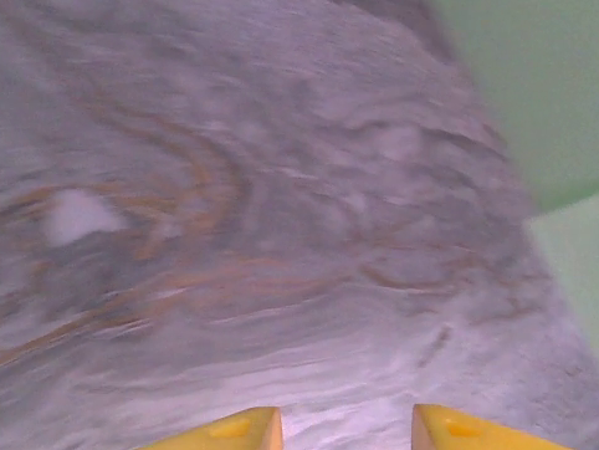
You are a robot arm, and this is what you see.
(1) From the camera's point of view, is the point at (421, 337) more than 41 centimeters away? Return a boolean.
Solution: False
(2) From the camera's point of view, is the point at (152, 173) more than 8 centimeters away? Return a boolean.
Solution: True
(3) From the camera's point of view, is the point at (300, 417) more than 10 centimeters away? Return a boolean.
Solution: True
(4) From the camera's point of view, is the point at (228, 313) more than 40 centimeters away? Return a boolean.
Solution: False
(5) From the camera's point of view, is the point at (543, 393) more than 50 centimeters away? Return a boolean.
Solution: False
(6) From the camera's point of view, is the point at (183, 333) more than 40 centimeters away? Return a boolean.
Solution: False
